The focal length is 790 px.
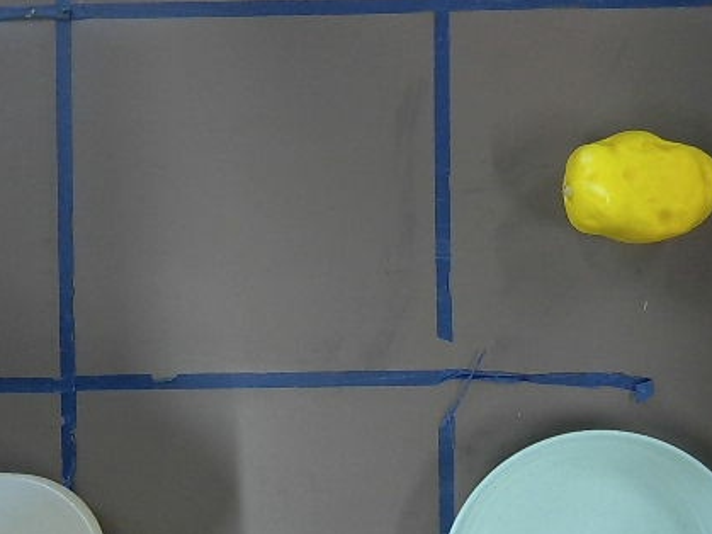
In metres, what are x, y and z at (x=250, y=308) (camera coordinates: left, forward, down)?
(0.068, 0.508, 0.027)

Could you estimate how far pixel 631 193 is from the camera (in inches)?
17.68

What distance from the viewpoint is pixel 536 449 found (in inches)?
19.22

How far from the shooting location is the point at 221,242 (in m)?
0.509

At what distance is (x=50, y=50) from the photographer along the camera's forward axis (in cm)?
51.2

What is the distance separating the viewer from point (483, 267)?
1.660 feet

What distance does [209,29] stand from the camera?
0.510m

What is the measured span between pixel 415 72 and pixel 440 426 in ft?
0.749

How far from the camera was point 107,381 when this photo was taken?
50.9cm

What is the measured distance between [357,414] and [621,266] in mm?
194

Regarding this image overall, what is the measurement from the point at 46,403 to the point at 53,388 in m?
0.011

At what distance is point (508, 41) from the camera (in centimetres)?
50.7

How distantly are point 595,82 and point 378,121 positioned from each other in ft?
0.463

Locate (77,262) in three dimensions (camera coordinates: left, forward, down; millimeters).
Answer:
(181, 510, -3)

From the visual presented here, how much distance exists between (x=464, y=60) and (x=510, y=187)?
0.087 m

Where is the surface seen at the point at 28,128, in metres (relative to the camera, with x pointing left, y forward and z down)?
(0.212, 0.511, -0.089)

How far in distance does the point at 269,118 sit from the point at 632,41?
238mm

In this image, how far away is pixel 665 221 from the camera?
1.490ft
